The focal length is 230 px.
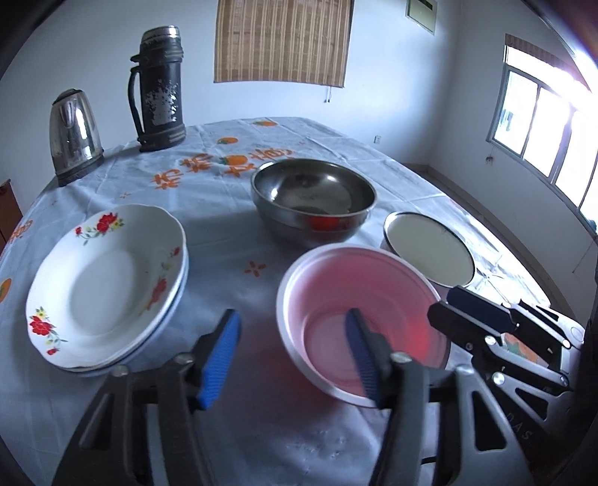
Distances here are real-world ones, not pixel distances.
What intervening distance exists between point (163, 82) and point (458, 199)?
323.4cm

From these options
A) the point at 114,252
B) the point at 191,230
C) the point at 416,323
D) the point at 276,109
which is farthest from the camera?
the point at 276,109

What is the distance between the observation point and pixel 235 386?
132mm

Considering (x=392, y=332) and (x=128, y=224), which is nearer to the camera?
(x=392, y=332)

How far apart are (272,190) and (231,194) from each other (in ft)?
0.287

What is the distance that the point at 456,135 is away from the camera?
7.288 feet

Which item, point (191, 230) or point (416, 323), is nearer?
point (416, 323)

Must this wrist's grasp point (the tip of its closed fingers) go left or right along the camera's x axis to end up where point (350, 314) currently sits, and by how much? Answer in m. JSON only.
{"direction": "right", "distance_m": 0.030}

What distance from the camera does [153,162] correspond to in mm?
388

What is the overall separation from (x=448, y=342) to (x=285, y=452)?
0.404 feet

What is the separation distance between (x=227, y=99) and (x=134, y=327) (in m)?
1.868

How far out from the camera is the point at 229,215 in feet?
0.872

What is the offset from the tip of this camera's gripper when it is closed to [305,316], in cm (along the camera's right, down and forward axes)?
(0.9, 0.8, 2.8)

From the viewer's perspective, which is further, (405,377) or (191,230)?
(191,230)

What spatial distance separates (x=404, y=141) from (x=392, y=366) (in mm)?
3088

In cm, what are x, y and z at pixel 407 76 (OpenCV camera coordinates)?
(130.2, -202.4, 173.3)

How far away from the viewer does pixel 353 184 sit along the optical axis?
243 millimetres

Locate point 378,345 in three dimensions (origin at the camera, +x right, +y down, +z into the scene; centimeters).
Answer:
(3.5, 3.7, 8.4)

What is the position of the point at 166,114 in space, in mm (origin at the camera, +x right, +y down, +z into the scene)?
(-296, -333, 402)

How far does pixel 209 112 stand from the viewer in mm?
1447

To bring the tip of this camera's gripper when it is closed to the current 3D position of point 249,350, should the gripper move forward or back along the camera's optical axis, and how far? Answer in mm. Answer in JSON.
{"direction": "forward", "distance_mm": 22}

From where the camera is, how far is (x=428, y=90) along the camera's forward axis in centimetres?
191.8

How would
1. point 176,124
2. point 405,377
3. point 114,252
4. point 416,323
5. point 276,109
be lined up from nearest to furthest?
point 405,377 < point 416,323 < point 114,252 < point 176,124 < point 276,109

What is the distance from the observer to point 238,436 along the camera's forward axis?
0.107 metres

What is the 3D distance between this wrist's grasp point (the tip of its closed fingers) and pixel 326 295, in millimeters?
46

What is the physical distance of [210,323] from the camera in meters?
0.165

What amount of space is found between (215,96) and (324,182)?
5.660 feet
